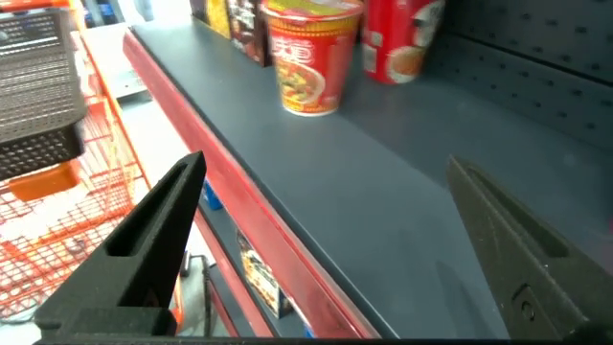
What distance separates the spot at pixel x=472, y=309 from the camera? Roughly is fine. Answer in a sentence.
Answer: It's 9 inches away.
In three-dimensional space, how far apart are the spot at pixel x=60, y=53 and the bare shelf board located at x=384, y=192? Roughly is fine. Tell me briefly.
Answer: 27 inches
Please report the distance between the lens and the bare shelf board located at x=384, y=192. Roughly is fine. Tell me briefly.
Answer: Looks like 12 inches.
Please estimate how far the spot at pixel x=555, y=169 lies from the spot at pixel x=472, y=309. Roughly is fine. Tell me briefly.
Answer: Somewhere around 8 inches.
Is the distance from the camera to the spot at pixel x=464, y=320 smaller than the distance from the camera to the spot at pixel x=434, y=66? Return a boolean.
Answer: True
